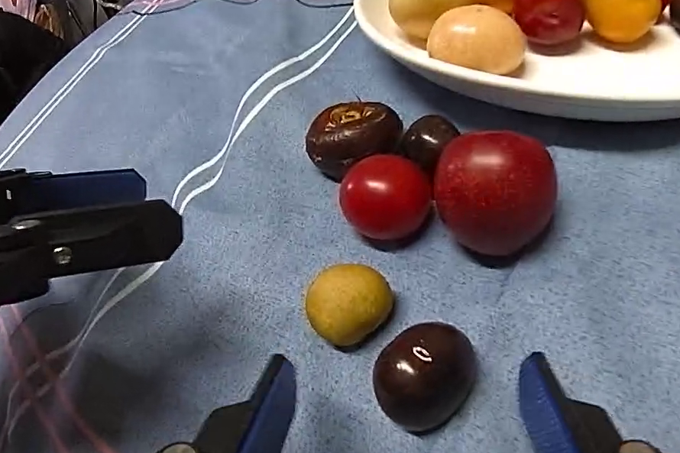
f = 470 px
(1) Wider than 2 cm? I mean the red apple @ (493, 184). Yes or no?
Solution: Yes
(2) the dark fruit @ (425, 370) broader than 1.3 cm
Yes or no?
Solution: Yes
